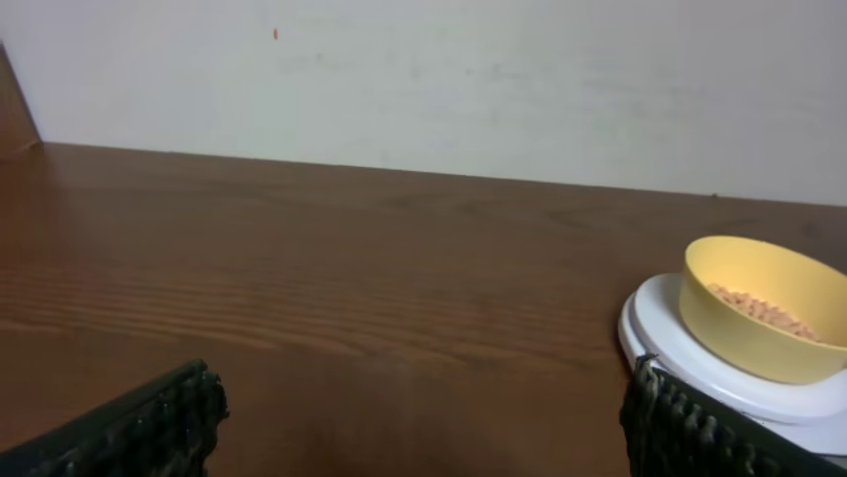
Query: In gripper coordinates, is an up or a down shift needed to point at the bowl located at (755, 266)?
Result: down
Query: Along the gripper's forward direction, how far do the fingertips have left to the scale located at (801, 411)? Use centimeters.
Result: 11.9 cm
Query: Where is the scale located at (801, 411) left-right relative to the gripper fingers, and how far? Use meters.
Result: right: 0.231 m
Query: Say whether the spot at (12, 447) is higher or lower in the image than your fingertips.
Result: lower
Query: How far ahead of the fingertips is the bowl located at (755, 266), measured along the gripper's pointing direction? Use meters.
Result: 0.222 m
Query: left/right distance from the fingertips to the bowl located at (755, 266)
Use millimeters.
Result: right: 258 mm
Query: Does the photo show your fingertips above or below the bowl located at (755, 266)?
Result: below
